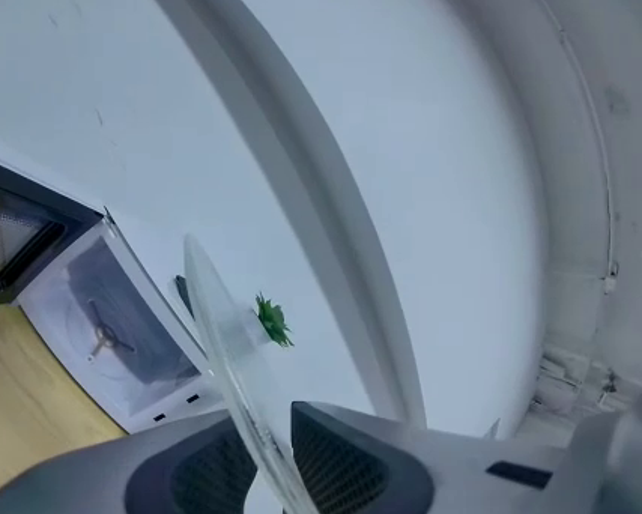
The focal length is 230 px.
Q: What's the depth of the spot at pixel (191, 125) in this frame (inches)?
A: 21.9 in
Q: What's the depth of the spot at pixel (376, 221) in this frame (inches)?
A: 24.8 in
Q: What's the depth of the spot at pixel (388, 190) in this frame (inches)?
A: 24.6 in
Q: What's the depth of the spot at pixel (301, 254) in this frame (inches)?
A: 27.5 in
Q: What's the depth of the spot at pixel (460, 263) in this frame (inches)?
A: 30.3 in
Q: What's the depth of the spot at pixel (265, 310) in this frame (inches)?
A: 19.8 in
